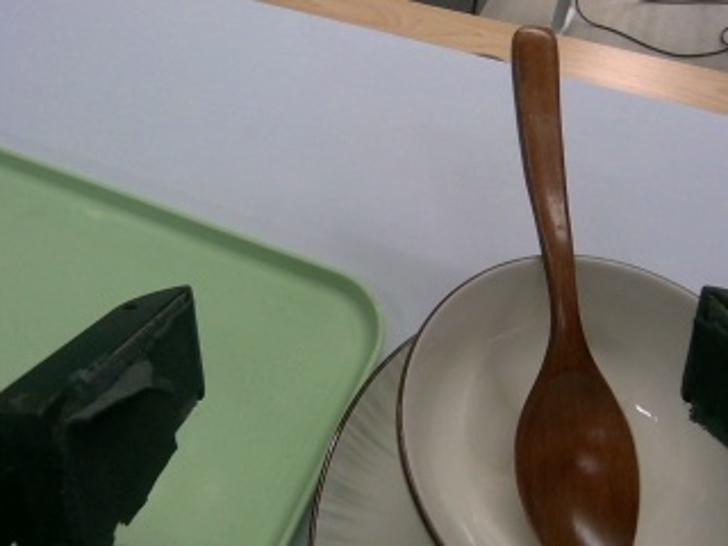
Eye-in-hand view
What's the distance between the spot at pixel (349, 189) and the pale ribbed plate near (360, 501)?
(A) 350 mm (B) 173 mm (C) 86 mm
(B)
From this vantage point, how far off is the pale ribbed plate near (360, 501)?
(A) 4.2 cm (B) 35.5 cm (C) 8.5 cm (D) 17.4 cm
(D)
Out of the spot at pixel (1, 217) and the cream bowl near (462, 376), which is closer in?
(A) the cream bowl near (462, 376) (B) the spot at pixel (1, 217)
(A)
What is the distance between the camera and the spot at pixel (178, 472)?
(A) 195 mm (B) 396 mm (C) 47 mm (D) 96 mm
(A)
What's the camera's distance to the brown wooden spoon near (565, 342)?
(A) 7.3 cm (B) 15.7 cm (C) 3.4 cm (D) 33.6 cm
(B)
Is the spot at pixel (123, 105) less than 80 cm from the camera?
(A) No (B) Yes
(B)
